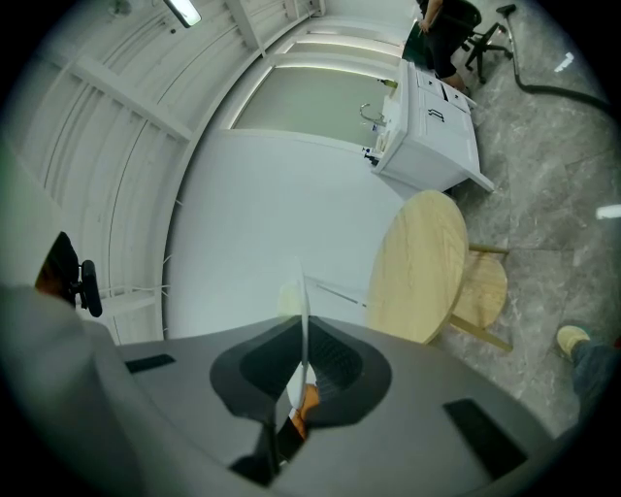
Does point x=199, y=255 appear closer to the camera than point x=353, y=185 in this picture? no
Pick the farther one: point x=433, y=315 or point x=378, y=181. point x=378, y=181
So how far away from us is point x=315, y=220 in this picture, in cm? 114.7 centimeters
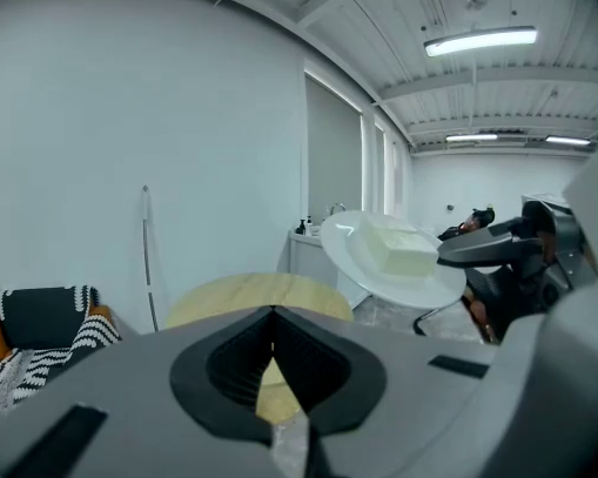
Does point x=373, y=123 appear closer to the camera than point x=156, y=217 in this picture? no
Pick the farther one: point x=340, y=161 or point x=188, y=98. point x=340, y=161
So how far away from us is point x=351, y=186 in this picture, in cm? 240.1 centimeters
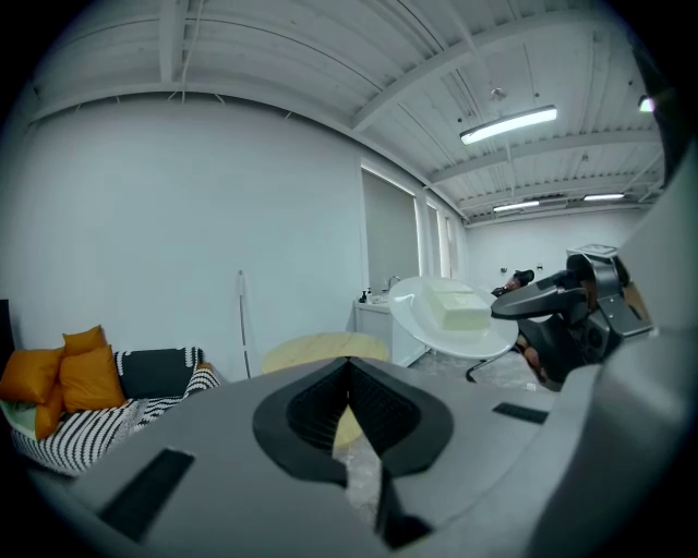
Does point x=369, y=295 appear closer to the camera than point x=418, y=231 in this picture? yes
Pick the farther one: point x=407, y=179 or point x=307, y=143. point x=407, y=179
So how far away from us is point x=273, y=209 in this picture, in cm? 117.9 centimeters
